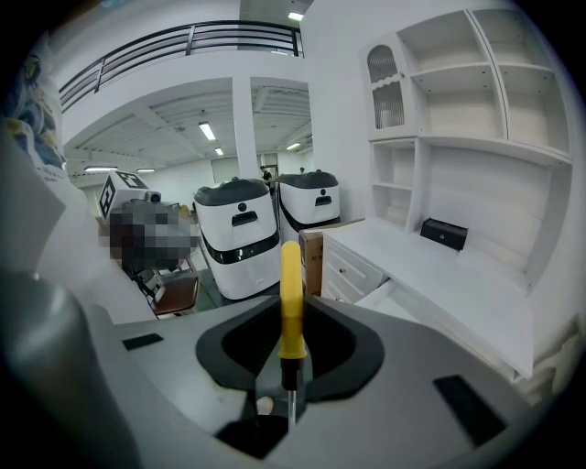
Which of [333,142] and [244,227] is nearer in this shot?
[244,227]

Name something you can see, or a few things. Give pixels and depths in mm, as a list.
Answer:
- screwdriver (290, 294): 110 mm

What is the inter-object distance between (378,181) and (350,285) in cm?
60.3

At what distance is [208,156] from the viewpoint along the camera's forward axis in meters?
3.700

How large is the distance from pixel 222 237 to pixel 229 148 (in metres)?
4.402

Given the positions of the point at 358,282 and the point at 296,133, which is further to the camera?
the point at 296,133

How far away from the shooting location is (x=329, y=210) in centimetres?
113.9

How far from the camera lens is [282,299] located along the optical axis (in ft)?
0.357

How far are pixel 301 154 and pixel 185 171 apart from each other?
153.76 inches

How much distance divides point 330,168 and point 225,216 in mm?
1195

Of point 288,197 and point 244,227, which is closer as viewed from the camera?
point 244,227

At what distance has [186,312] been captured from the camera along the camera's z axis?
0.654m

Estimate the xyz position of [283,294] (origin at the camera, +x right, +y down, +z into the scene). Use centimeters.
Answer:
(-1.0, 5.4, 11.1)

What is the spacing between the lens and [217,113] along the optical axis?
191.8 centimetres

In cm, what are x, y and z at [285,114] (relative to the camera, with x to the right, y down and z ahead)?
(-19.3, -236.8, 231.5)

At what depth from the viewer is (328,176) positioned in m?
1.081

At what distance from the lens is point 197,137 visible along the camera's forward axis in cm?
277.7

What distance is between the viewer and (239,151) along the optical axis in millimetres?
1330
